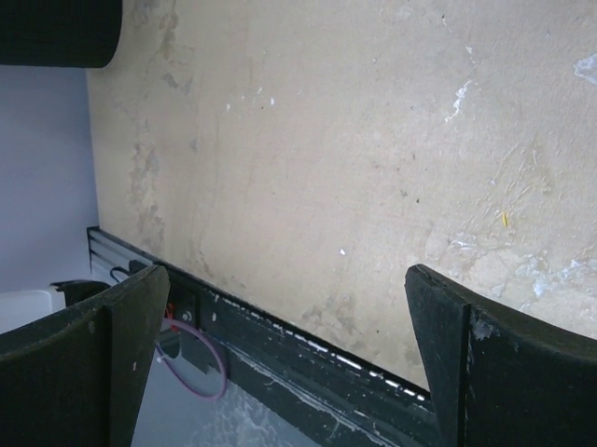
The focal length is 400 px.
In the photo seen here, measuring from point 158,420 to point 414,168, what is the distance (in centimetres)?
65.7

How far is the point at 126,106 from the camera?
24.28 inches

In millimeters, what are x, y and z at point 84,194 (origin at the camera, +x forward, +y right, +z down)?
(767, -415, -57)

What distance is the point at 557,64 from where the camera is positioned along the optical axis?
23.9 cm

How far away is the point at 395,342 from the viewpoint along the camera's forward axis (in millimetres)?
346

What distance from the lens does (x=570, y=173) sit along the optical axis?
9.55 inches

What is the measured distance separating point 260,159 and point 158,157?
0.221 m

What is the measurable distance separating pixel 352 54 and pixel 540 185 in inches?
6.93

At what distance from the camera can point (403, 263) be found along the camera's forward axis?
0.330m

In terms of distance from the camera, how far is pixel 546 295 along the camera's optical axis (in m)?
0.261

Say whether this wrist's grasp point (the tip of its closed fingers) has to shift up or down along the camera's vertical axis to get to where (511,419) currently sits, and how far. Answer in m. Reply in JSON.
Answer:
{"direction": "down", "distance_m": 0.021}

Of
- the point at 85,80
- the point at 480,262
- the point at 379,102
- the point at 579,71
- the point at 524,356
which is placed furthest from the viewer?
the point at 85,80

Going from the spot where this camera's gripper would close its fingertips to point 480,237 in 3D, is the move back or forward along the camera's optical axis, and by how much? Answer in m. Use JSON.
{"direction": "forward", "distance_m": 0.135}

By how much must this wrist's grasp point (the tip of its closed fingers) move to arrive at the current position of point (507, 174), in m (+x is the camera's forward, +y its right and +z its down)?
(0.117, 0.142, -0.050)

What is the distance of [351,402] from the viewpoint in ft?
1.265

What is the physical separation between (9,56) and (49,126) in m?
0.188

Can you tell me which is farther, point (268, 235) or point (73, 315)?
point (268, 235)

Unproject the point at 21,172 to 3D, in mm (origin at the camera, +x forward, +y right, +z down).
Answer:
(686, -483, -89)

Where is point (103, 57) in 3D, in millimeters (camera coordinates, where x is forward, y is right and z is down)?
(612, -301, -256)

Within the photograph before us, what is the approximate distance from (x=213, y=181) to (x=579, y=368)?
1.513 ft

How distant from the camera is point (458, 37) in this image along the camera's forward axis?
0.274 meters

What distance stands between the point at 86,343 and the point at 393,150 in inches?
10.84

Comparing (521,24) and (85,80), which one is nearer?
(521,24)

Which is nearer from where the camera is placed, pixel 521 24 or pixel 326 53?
pixel 521 24

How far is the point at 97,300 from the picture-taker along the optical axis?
0.346 ft

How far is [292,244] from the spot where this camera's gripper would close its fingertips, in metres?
0.265

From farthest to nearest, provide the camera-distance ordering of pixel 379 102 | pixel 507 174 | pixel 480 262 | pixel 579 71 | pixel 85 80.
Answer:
pixel 85 80 > pixel 379 102 > pixel 480 262 > pixel 507 174 > pixel 579 71
